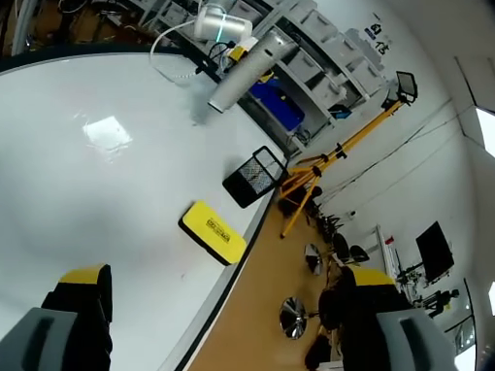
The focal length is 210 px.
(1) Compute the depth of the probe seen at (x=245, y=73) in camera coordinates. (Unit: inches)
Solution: roughly 13 inches
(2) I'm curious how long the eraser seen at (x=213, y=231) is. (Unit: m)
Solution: roughly 0.11 metres
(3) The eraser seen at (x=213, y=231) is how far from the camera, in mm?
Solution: roughly 301 millimetres
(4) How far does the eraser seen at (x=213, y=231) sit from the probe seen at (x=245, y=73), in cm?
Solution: roughly 27 centimetres
